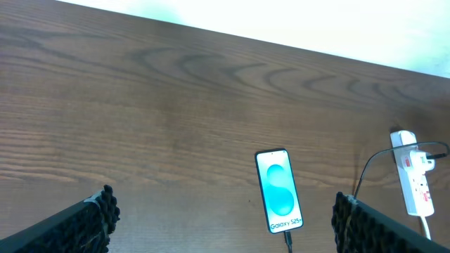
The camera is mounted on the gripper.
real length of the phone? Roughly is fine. 16 cm
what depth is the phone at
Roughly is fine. 47 cm
